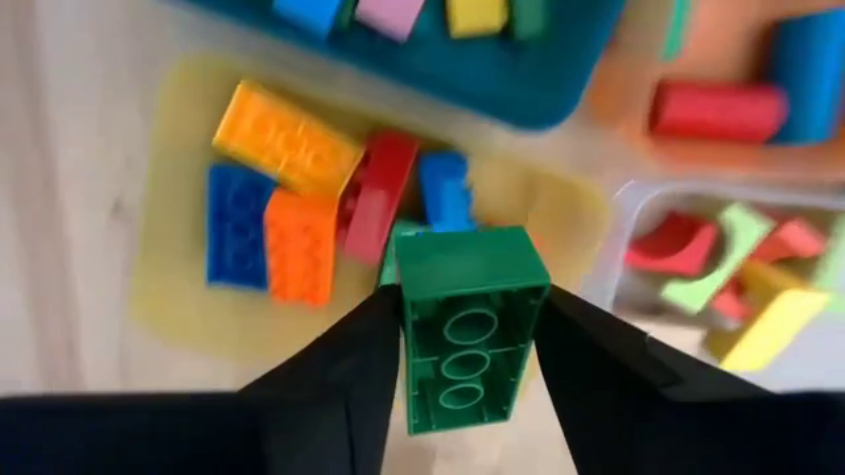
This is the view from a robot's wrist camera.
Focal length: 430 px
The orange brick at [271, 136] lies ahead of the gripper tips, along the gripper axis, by 0.109 m.
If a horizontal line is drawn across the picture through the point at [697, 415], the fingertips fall above it.
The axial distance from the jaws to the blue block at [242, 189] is 0.109 m.
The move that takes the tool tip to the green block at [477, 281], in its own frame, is 0.001 m to the right, 0.015 m up and 0.013 m back.
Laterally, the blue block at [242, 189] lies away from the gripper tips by 0.100 m to the left.
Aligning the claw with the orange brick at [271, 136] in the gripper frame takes 0.083 m to the left and 0.030 m up.
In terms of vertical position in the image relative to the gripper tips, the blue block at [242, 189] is further up.
